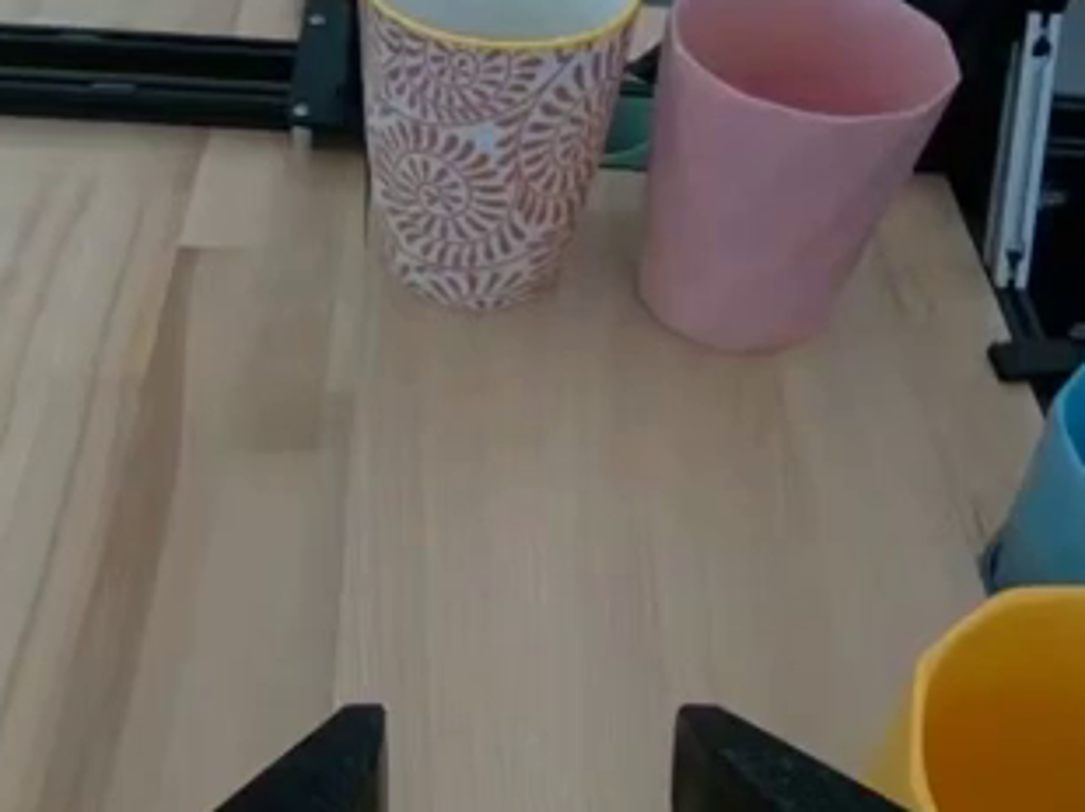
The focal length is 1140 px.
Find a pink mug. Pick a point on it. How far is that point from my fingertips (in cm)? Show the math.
Where the fingertips would meet: pixel (550, 768), depth ≈ 11.0 cm
Pink mug: pixel (845, 47), depth ≈ 38.0 cm
Forward = object depth − fingertip depth = 38.0 − 11.0 = 27.0 cm
Right of the fingertips ≈ 12.5 cm
Down from the fingertips ≈ -19.6 cm
Total distance = √(forward² + right² + down²) = √(27.0² + 12.5² + (-19.6)²) = 35.6 cm
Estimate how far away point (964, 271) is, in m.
0.67
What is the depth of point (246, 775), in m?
0.46
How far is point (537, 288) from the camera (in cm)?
41.0
